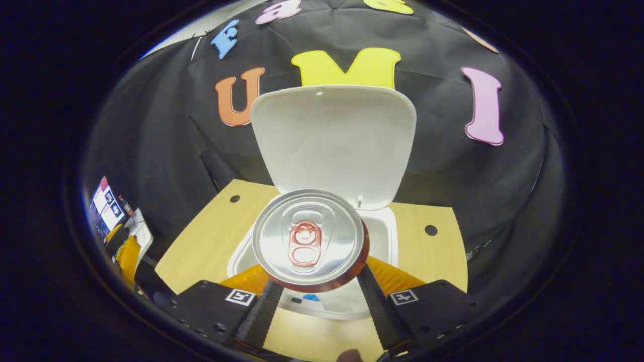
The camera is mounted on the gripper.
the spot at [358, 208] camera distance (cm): 24.9
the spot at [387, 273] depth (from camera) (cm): 9.6
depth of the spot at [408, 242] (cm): 46.1
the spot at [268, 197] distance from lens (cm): 68.6
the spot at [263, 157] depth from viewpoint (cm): 21.3
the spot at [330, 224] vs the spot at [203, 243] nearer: spot at [330, 224]
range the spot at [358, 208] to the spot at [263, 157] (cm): 16.9
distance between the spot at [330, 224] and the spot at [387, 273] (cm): 6.4
